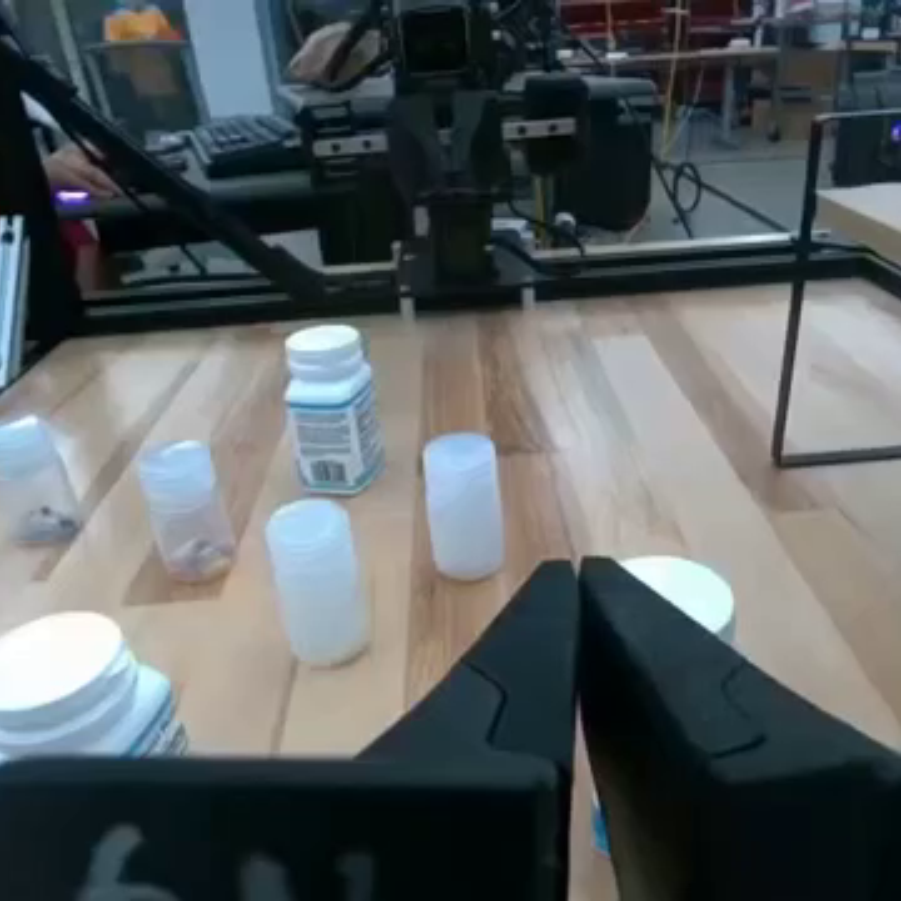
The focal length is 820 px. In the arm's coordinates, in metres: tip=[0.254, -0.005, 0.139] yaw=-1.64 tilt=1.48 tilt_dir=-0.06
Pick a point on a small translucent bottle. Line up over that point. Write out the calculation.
Small translucent bottle: at (193, 529)
Where the gripper would land: below the image
Gap right in the image ≈ -0.158 m
Gap up in the image ≈ 0.229 m
Image right, in the arm's axes = (cos(yaw), sin(yaw)) = (cos(-1.64), sin(-1.64)) = (-0.069, -0.998)
Image up, in the arm's axes = (-sin(yaw), cos(yaw)) = (0.998, -0.069)
Move = gap right × image right + gap up × image up = -0.158 × (-0.069, -0.998) + 0.229 × (0.998, -0.069) = (0.239, 0.142) m
Goal = tip + move = (0.254, -0.005) + (0.239, 0.142) = (0.493, 0.137) m
Distance to move = √(0.239² + 0.142²) = 0.278 m
Lined up before the move (within 0.02 m)? 0.278 ≥ 0.02, so no
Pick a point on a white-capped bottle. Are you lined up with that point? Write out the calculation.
White-capped bottle: at (331, 416)
Where the gripper would land: below the image
Gap right in the image ≈ -0.105 m
Gap up in the image ≈ 0.300 m
Image right, in the arm's axes = (cos(yaw), sin(yaw)) = (cos(-1.64), sin(-1.64)) = (-0.069, -0.998)
Image up, in the arm's axes = (-sin(yaw), cos(yaw)) = (0.998, -0.069)
Move = gap right × image right + gap up × image up = -0.105 × (-0.069, -0.998) + 0.300 × (0.998, -0.069) = (0.307, 0.084) m
Goal = tip + move = (0.254, -0.005) + (0.307, 0.084) = (0.561, 0.079) m
Distance to move = √(0.307² + 0.084²) = 0.318 m
Lined up (within 0.02 m)? 0.318 ≥ 0.02, so no
